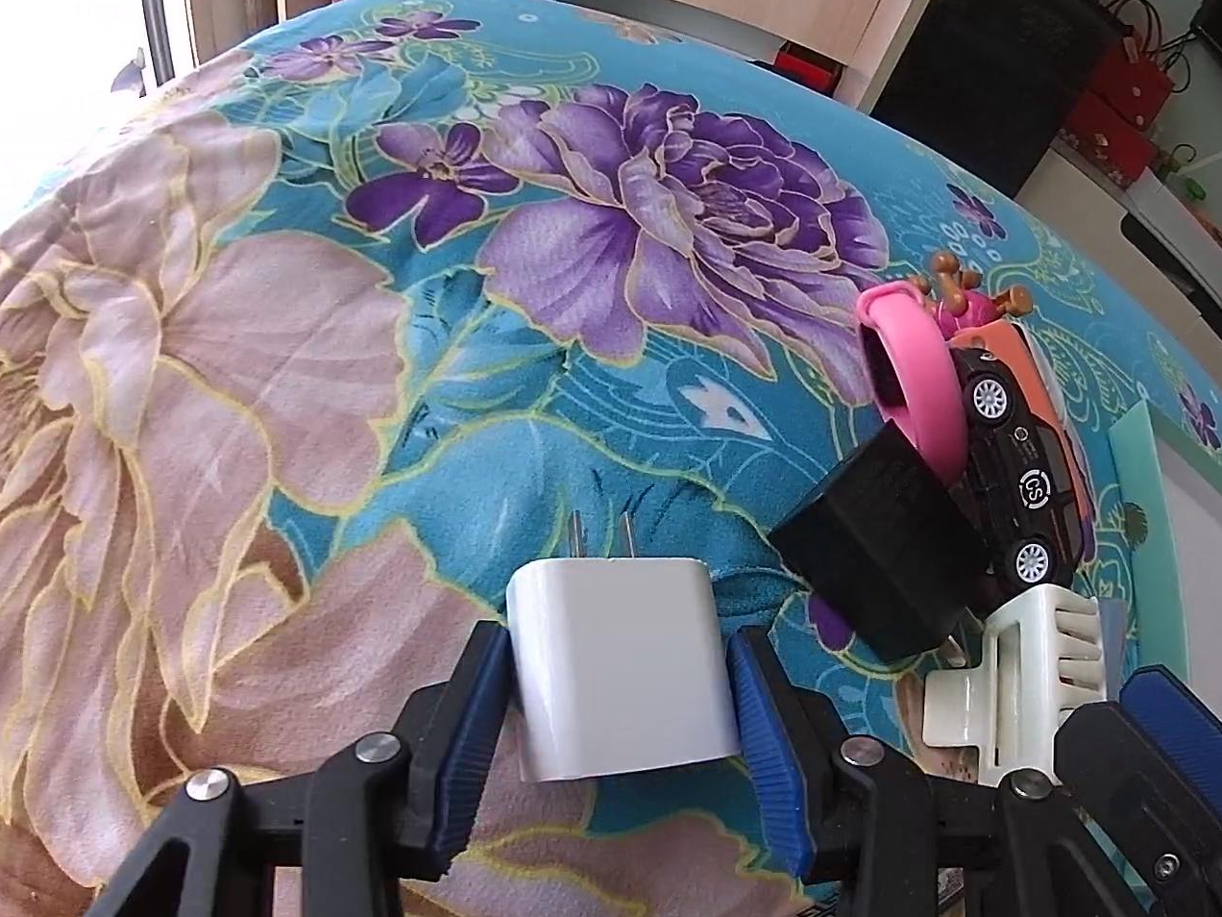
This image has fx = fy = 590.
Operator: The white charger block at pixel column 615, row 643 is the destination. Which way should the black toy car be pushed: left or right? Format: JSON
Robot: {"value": "left"}
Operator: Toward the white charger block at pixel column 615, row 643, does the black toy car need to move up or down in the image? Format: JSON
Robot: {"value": "down"}
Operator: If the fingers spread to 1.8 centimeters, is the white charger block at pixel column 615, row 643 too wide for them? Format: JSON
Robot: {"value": true}
